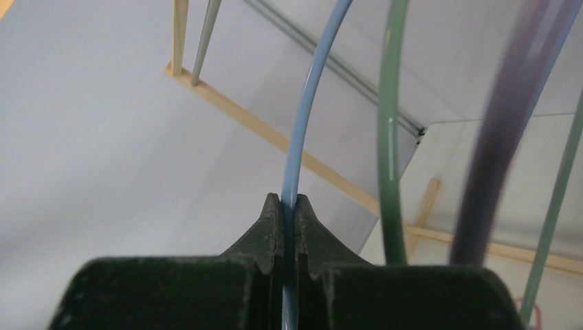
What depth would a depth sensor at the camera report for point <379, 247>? ~29.4 in
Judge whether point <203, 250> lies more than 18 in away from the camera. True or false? True
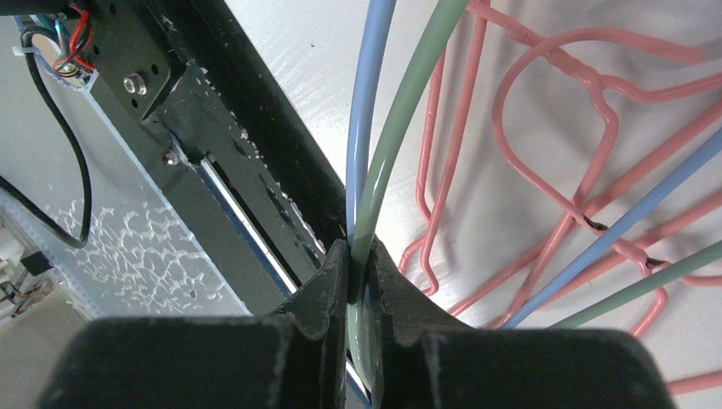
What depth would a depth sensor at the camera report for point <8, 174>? ~17.5 in
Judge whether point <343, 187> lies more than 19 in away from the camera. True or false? False
